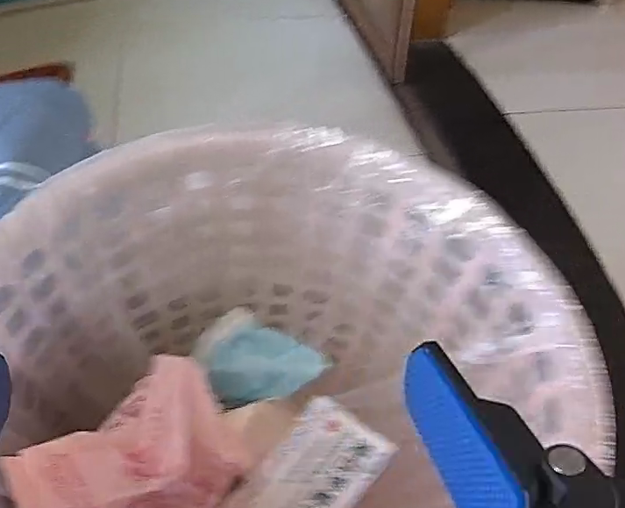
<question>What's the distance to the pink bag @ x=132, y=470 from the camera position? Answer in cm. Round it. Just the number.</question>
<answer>22</answer>
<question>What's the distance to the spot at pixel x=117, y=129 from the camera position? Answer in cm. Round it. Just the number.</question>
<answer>103</answer>
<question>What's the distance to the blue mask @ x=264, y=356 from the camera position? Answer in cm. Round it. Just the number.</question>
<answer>33</answer>
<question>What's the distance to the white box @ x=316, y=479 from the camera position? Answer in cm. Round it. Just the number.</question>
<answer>25</answer>
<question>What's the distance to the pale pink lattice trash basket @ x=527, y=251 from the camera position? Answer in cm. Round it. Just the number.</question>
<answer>24</answer>
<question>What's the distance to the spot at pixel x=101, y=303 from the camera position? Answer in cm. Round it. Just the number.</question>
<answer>27</answer>
